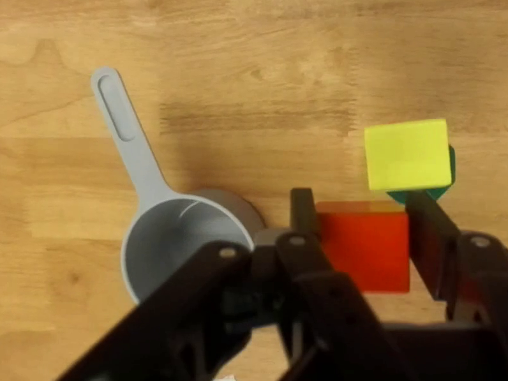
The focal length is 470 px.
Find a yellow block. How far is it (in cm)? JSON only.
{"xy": [406, 156], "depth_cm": 19.8}
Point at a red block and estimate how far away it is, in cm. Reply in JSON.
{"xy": [368, 257], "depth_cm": 15.8}
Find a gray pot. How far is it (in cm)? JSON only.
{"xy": [176, 228], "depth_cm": 32.1}
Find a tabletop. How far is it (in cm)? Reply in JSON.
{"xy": [259, 62], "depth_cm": 31.2}
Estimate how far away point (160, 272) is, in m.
0.30
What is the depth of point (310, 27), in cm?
30.3
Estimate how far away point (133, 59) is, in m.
0.33
